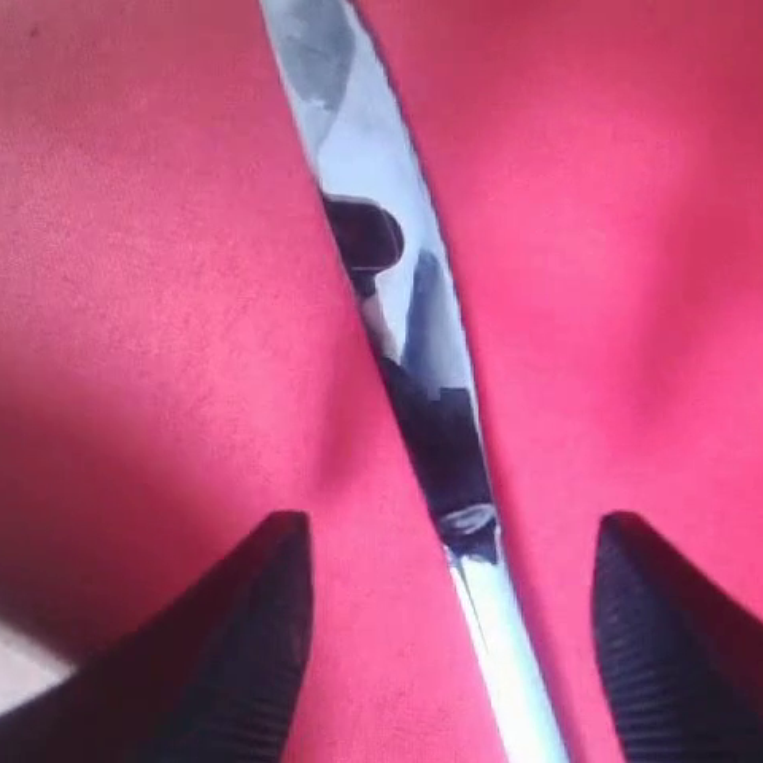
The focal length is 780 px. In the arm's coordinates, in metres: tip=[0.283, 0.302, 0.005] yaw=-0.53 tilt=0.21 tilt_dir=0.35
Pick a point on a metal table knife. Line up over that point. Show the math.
Metal table knife: at (360, 151)
Where the gripper would land: (441, 518)
Offset right in the image ≈ -0.015 m
Offset up in the image ≈ 0.063 m
Image right, in the arm's axes = (cos(yaw), sin(yaw)) = (cos(-0.53), sin(-0.53)) = (0.863, -0.506)
Image up, in the arm's axes = (-sin(yaw), cos(yaw)) = (0.506, 0.863)
Move = offset right × image right + offset up × image up = -0.015 × (0.863, -0.506) + 0.063 × (0.506, 0.863) = (0.019, 0.062) m
Target = tip + move = (0.283, 0.302) + (0.019, 0.062) = (0.302, 0.364) m
Length of the move = √(0.019² + 0.062²) = 0.065 m
Already lined up (within 0.02 m)? 0.065 ≥ 0.02, so no
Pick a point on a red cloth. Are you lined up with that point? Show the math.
Red cloth: at (698, 202)
Where the gripper would land: (441, 518)
Offset right in the image ≈ 0.045 m
Offset up in the image ≈ 0.056 m
Image right, in the arm's axes = (cos(yaw), sin(yaw)) = (cos(-0.53), sin(-0.53)) = (0.863, -0.506)
Image up, in the arm's axes = (-sin(yaw), cos(yaw)) = (0.506, 0.863)
Move = offset right × image right + offset up × image up = 0.045 × (0.863, -0.506) + 0.056 × (0.506, 0.863) = (0.067, 0.026) m
Target = tip + move = (0.283, 0.302) + (0.067, 0.026) = (0.350, 0.328) m
Length of the move = √(0.067² + 0.026²) = 0.072 m
Lined up (within 0.02 m)? 0.072 ≥ 0.02, so no
